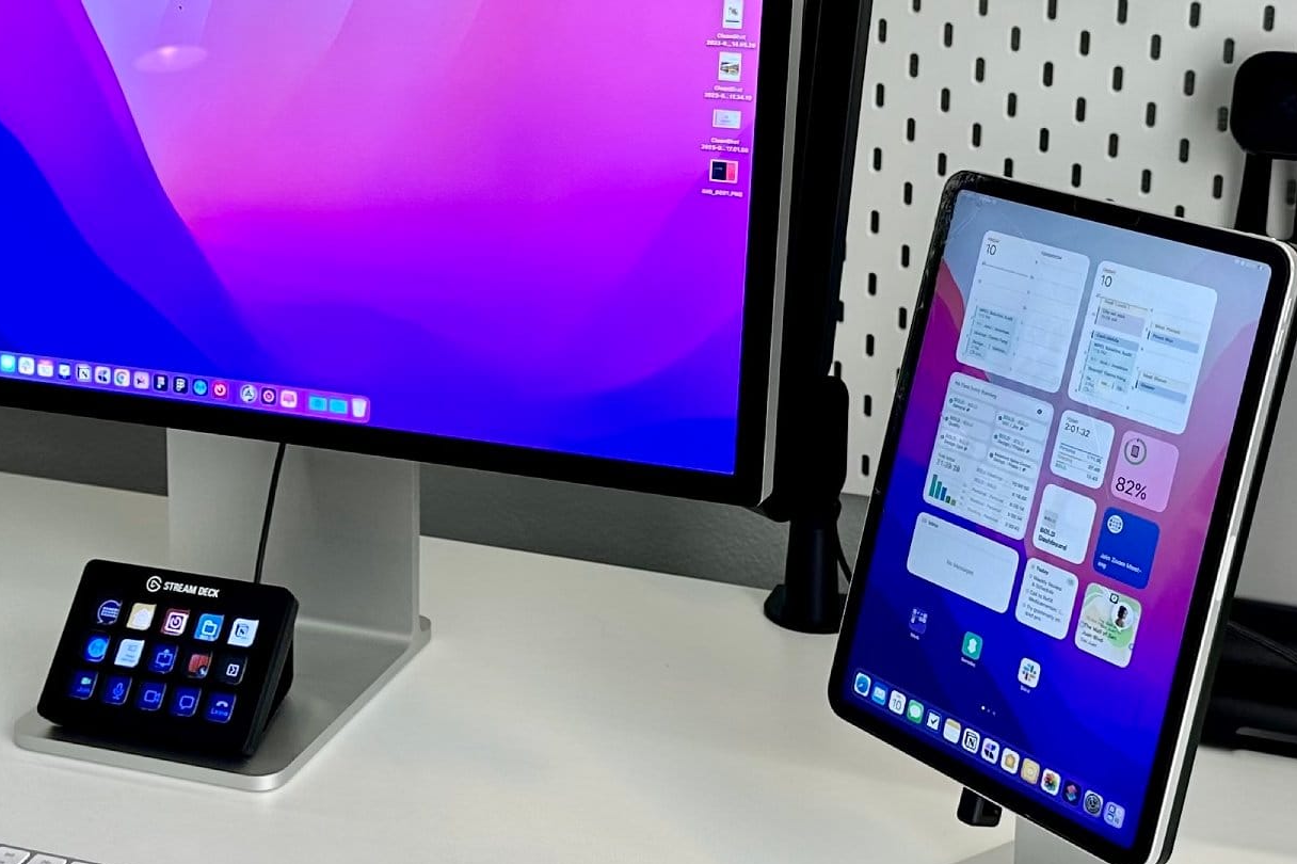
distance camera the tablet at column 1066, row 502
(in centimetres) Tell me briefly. Maybe 113.4 centimeters.
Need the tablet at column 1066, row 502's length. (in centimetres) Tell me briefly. Somewhere around 23.7 centimeters.
